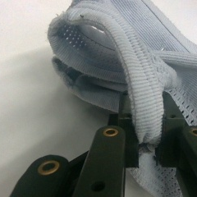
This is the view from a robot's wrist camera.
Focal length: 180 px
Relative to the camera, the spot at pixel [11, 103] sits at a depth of 5.7in.
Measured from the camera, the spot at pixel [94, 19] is 3.4in away.
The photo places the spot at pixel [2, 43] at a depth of 6.7in.
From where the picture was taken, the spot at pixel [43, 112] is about 5.8in away.
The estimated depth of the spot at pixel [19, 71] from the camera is 6.3in.
